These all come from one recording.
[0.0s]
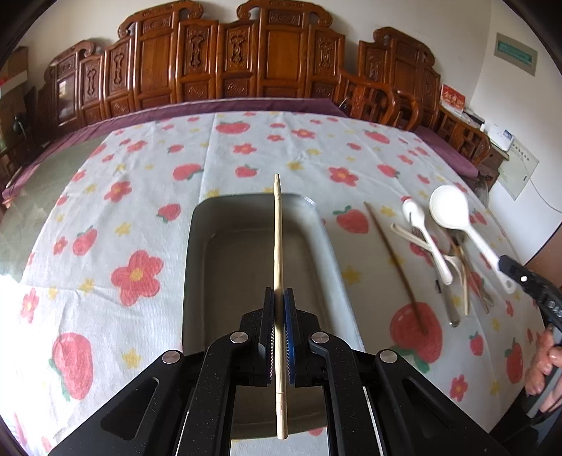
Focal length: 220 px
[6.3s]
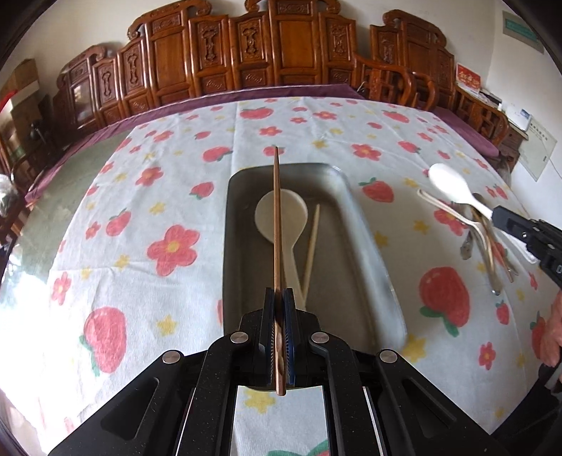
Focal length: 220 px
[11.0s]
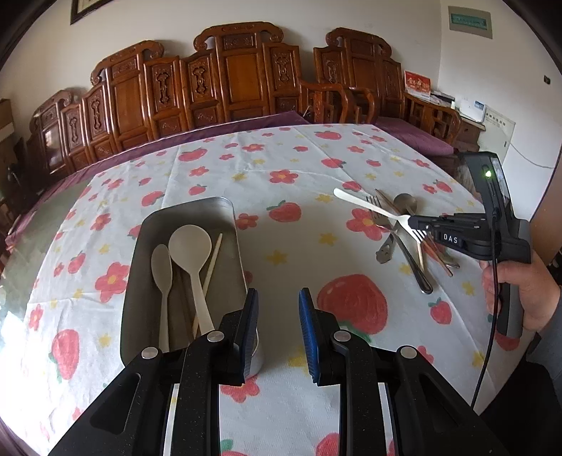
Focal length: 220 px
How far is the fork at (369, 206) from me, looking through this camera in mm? 328
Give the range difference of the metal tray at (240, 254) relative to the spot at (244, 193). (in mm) -100
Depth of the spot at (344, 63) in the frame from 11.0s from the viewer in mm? 1095
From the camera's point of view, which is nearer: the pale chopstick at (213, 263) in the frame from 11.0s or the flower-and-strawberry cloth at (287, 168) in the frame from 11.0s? pale chopstick
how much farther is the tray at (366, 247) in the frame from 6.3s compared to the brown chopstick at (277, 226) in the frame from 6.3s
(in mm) 25
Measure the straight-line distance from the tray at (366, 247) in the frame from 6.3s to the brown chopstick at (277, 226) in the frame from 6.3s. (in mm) 83
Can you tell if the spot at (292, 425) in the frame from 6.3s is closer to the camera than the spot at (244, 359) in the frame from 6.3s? No
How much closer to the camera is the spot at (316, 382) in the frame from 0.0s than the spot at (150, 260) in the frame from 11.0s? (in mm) 175
